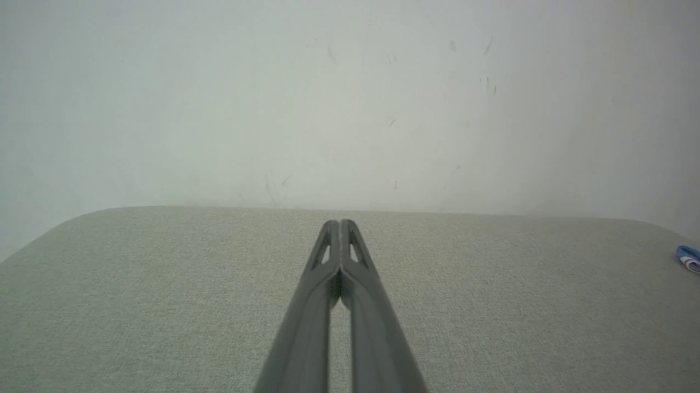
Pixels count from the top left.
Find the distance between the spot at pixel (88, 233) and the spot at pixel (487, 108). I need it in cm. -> approx. 66.2 cm
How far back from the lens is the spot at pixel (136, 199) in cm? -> approx. 54.9 cm
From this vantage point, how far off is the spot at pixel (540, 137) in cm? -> approx. 53.3 cm
